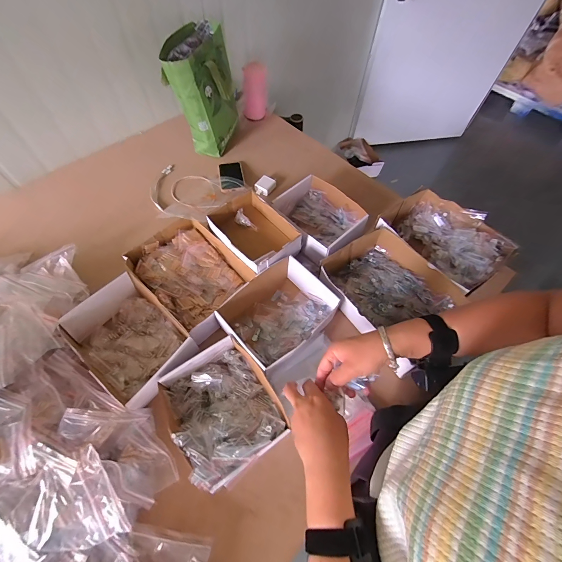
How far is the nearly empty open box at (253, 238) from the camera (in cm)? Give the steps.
Edges: (228, 203), (285, 258)
True size ≈ 20.7 cm
Size in the image = √((285 - 228)² + (258 - 203)²) = 79 px
Focal length ≈ 290 px
Depth = focal length · true size / size in the image = 290 · 20.7 / 79 = 76.0 cm
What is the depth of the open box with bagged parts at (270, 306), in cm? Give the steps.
Edges: (242, 346), (319, 280)
True size ≈ 24.1 cm
Size in the image = √((319 - 242)² + (346 - 280)²) = 101 px
Depth = focal length · true size / size in the image = 290 · 24.1 / 101 = 69.2 cm
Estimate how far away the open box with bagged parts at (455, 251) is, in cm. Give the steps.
Edges: (398, 202), (507, 285)
True size ≈ 36.7 cm
Size in the image = √((507 - 398)² + (285 - 202)²) = 137 px
Depth = focal length · true size / size in the image = 290 · 36.7 / 137 = 77.7 cm
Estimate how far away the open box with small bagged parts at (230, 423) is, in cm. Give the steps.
Edges: (181, 365), (247, 465)
True size ≈ 23.3 cm
Size in the image = √((247 - 181)² + (465 - 365)²) = 120 px
Depth = focal length · true size / size in the image = 290 · 23.3 / 120 = 56.3 cm
